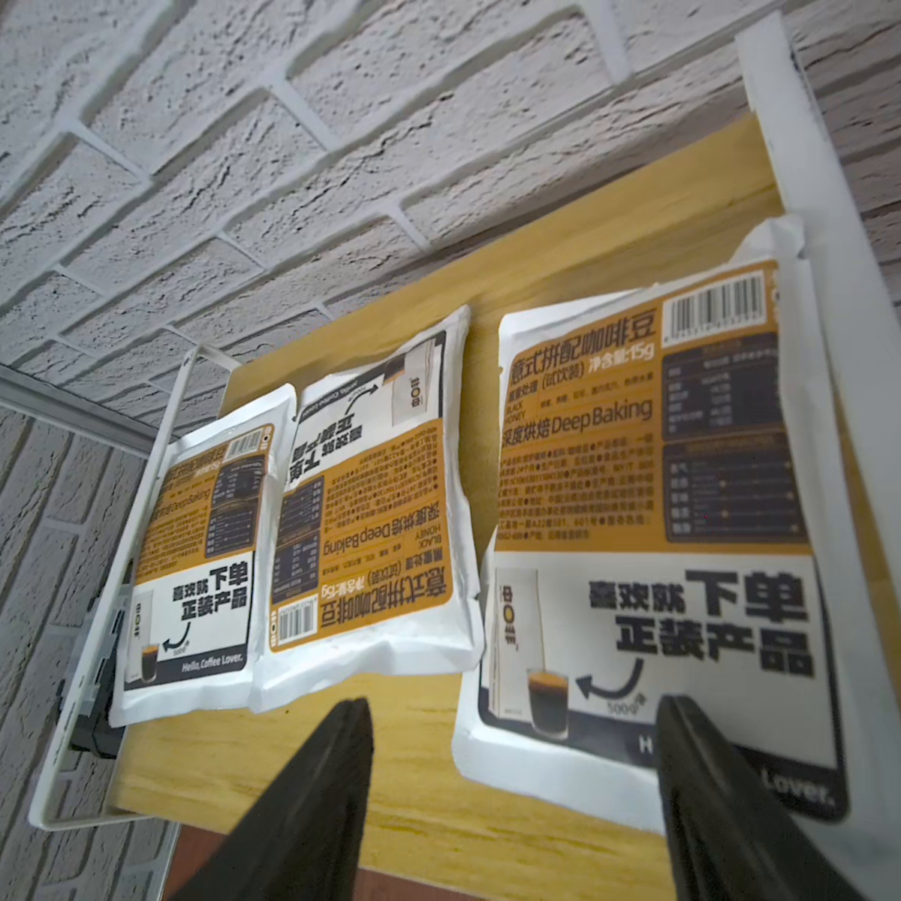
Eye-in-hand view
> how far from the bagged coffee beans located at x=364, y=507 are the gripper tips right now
10.0 cm
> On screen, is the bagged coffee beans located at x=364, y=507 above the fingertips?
yes
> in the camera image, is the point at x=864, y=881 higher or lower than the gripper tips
lower
